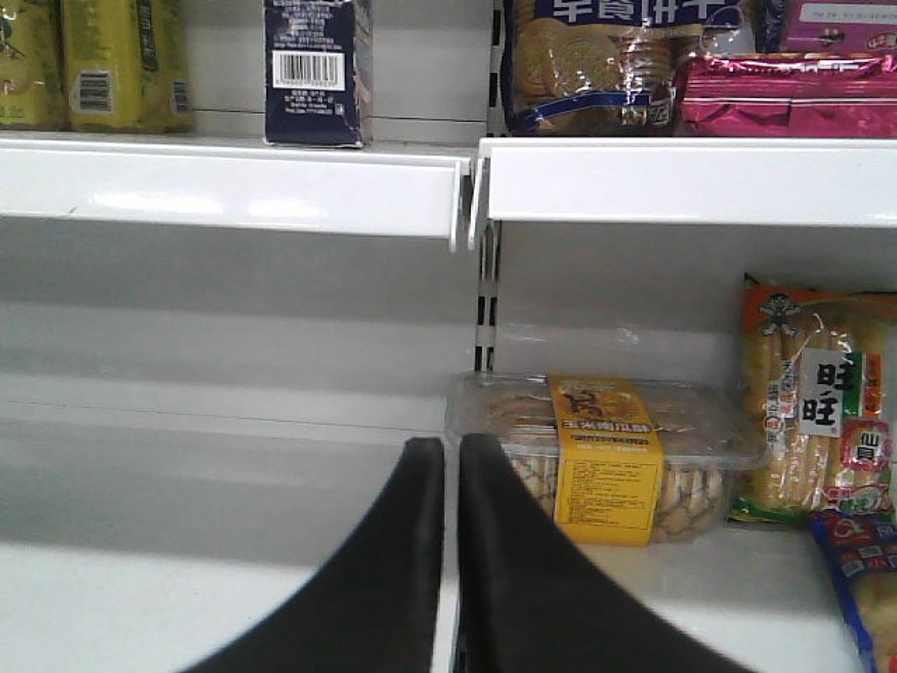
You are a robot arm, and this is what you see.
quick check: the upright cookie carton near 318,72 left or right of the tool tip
left
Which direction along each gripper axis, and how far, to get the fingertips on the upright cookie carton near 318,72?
left: 2.1in / up: 2.4in / forward: 8.7in
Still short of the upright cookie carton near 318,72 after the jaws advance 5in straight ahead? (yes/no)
yes
